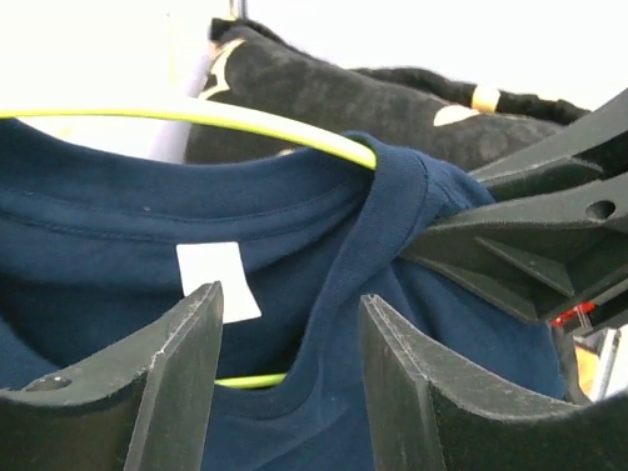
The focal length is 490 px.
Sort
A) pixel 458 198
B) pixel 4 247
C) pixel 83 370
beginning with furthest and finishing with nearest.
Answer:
1. pixel 458 198
2. pixel 4 247
3. pixel 83 370

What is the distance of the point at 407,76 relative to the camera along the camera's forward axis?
2.271 feet

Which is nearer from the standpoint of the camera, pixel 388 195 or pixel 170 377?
pixel 170 377

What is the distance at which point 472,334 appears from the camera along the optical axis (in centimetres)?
23.1

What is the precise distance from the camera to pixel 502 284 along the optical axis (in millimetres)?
221

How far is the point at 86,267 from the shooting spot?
0.512 feet

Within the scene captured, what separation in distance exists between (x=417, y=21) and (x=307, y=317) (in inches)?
24.48

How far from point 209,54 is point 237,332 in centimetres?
75.8

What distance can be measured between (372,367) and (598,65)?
63.9 cm

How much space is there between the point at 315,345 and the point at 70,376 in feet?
0.419

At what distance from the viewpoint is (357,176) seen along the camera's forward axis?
0.607 feet

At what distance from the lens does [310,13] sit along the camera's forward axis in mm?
781

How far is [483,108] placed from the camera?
628 millimetres

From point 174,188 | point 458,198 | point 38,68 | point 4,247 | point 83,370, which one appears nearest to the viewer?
point 83,370

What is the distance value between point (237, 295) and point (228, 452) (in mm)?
78

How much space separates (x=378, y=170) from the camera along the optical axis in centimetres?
17.4

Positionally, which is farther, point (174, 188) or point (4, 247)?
point (174, 188)

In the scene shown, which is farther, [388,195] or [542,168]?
[542,168]

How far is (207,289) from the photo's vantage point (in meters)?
0.138

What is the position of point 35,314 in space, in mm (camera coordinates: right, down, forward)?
(-94, 27, 160)

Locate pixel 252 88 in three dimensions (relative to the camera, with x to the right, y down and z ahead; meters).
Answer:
(-0.088, -0.208, 0.689)

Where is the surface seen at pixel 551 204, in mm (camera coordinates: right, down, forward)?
(90, -12, 189)
